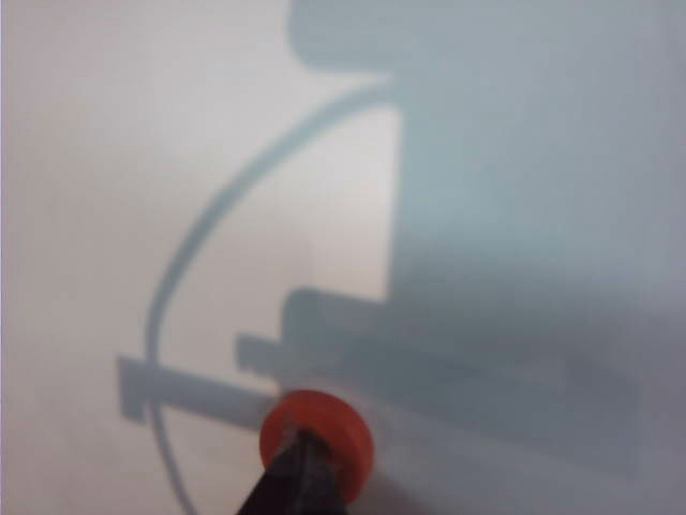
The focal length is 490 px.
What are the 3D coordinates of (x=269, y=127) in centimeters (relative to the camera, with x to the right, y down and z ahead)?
(-1.4, -2.2, 8.5)

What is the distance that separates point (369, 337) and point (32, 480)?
11.1cm

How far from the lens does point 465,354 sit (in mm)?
84

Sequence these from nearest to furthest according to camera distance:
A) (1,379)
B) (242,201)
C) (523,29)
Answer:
1. (523,29)
2. (242,201)
3. (1,379)

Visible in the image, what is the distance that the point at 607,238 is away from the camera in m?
0.073

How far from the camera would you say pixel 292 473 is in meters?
0.083

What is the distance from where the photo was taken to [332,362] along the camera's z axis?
91mm

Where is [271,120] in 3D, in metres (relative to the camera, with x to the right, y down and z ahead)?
(-0.013, -0.023, 0.085)

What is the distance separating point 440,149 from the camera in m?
0.077

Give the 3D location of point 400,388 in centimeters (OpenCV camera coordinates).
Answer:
(0.9, 2.5, 9.0)

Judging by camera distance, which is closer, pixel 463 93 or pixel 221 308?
pixel 463 93

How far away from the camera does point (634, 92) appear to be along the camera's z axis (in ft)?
0.219

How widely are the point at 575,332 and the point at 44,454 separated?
13.3 cm

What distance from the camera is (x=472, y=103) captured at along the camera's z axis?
0.074 meters

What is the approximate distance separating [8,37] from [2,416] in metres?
0.096

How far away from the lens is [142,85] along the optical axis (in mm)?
91

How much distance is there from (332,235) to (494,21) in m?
0.041

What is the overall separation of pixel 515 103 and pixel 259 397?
0.073 meters

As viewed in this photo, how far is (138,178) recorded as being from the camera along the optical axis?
0.097m

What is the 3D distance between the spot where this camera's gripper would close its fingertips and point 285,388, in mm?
11

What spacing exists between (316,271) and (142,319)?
4.3 cm

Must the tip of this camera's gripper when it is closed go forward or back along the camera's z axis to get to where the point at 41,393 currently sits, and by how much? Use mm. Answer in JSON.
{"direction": "forward", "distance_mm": 27}

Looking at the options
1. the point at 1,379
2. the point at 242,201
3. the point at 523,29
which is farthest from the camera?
the point at 1,379

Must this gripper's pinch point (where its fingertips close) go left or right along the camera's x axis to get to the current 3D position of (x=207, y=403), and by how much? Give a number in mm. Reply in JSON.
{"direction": "left", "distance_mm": 22}

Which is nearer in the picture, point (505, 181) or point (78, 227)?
point (505, 181)

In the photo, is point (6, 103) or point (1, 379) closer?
point (6, 103)

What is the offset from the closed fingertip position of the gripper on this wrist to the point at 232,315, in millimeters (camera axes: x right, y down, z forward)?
(-15, -25, 2)
